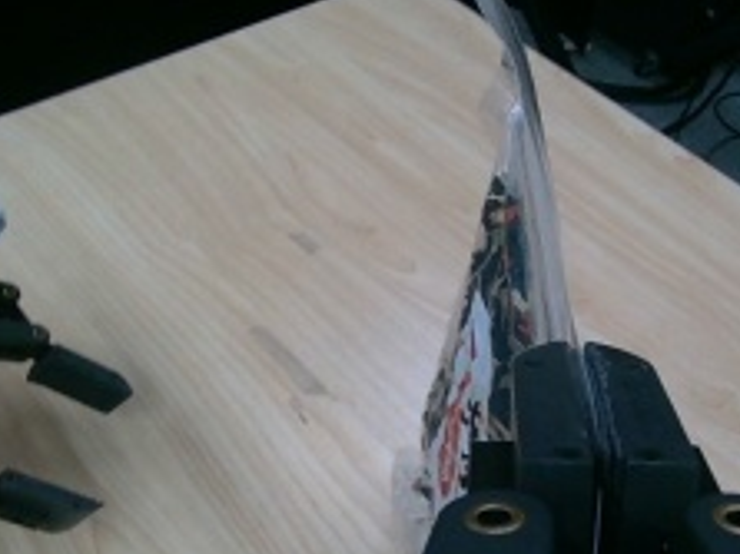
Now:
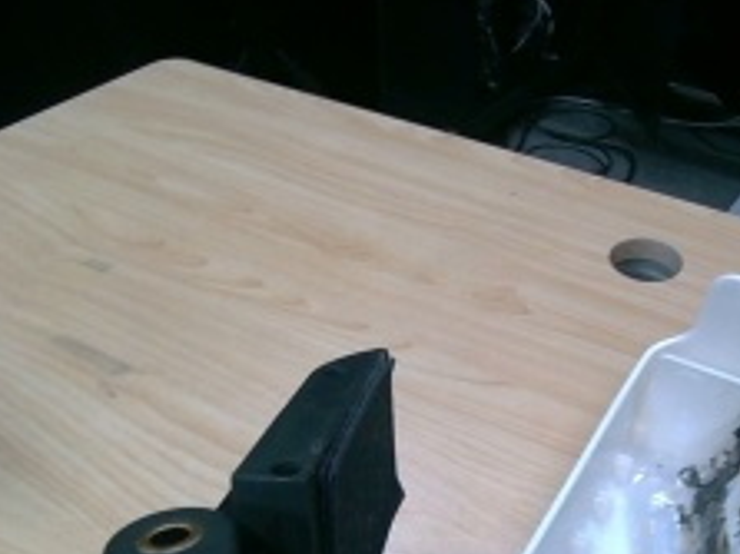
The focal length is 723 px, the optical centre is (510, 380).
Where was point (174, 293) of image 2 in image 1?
[377, 301]
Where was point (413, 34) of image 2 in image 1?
out of view
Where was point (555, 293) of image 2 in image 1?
out of view
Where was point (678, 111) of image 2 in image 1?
out of view
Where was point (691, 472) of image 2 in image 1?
out of view
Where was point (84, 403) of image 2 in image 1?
[275, 420]
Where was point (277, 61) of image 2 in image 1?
out of view
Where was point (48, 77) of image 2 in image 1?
out of view
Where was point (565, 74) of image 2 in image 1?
out of view
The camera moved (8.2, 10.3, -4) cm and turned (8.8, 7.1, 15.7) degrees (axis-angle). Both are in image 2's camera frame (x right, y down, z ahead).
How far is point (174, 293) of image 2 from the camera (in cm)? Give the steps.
In image 1: (377, 301)
Lens distortion: small
With the camera's turn undone = (377, 301) rotated by (-8.8, -7.1, -15.7) degrees = (281, 463)
Parallax in y = 463 - 293 = 170 px
Pixels from centre = 463 - 380 = 83 px
Depth = (focal length * move down - pixels from centre * move ahead) / parallax = (723 * 10.3 - 83 * (-4)) / 170 = (7446.9 - (-332)) / 170 = 7778.9 / 170 = 45.8 cm
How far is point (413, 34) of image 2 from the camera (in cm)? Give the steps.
In image 1: out of view, so can't triangulate
Depth ≈ 165.8 cm
